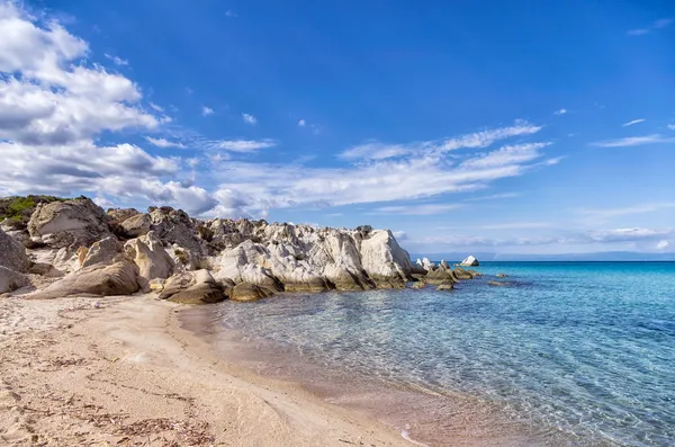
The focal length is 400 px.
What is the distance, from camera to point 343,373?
12.4 m

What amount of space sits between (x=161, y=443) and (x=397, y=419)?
5.08m

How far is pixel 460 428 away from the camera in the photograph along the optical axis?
28.1 feet

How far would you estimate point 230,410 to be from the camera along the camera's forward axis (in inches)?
302

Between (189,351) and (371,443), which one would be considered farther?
(189,351)

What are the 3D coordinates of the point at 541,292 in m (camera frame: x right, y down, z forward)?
(21.81, 7.33, 42.66)

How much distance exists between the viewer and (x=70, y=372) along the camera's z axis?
30.8 ft

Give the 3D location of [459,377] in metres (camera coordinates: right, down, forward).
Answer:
(3.65, 4.60, 11.93)

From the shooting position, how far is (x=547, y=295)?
1537 inches

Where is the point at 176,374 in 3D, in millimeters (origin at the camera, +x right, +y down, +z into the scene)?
(-4102, 3831, 10148)

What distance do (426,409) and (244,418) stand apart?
4.53m

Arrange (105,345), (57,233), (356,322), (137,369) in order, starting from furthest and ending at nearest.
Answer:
(57,233), (356,322), (105,345), (137,369)

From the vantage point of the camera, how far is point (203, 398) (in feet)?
27.5

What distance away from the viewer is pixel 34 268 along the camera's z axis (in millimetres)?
30172

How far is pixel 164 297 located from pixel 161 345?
15.2m

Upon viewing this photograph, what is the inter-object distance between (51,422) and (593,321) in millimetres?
25548

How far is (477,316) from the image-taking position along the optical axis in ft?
78.8

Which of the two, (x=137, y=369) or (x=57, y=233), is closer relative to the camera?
(x=137, y=369)

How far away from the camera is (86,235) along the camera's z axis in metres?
39.6

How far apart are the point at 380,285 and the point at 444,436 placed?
1406 inches

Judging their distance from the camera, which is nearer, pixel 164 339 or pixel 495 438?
pixel 495 438

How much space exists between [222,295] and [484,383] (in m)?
23.8

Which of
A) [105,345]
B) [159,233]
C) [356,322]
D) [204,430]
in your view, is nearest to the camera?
[204,430]
